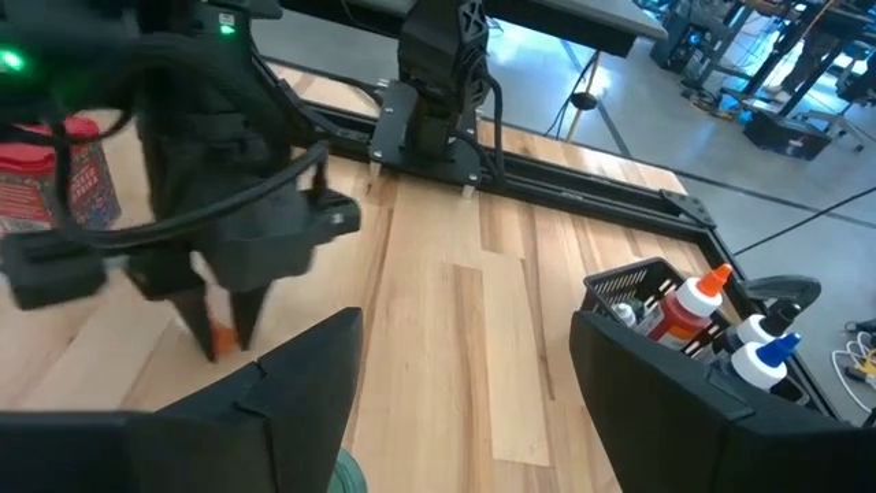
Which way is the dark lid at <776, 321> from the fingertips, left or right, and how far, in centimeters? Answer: Right: 22.4 centimeters.
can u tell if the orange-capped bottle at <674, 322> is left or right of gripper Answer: Right.
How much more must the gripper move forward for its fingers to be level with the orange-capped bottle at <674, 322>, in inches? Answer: About 7.4 inches.
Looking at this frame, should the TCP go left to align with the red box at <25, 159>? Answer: Yes.
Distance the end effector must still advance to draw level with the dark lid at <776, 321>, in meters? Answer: About 0.171 meters.
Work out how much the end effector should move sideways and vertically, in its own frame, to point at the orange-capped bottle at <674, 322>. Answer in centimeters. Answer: Right: 16.3 centimeters, down: 10.8 centimeters.
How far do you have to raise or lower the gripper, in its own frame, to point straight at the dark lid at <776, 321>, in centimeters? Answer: Down: 9.7 centimeters.
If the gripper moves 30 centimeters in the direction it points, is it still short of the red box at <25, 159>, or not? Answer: No.
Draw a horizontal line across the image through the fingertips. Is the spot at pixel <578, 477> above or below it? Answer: Below.
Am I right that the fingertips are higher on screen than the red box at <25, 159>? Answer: No.
